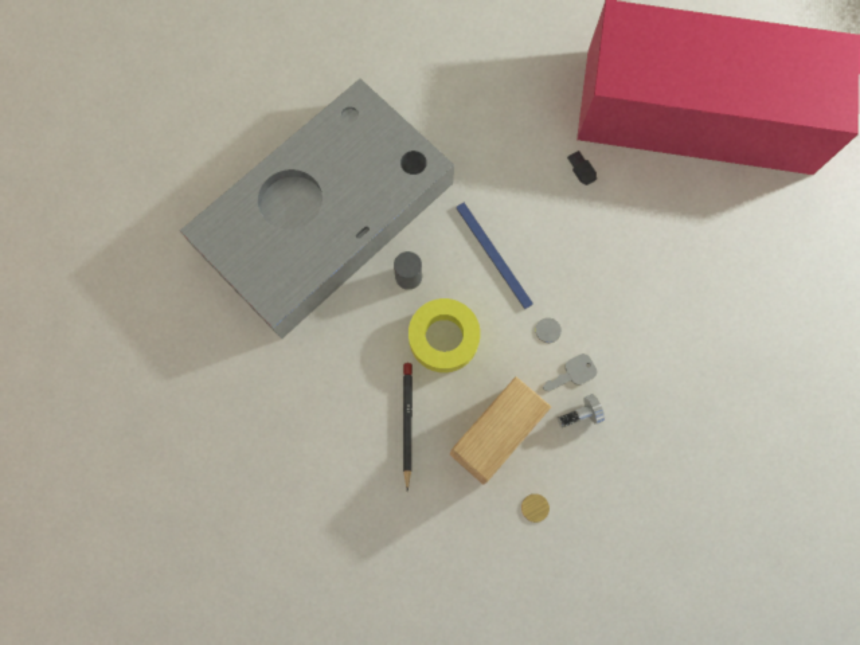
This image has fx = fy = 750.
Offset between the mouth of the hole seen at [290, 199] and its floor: 13 mm
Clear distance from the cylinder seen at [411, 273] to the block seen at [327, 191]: 23 mm
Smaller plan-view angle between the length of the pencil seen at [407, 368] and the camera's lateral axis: 90°
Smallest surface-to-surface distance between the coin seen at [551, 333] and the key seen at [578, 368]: 20 mm
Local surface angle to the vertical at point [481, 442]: 90°
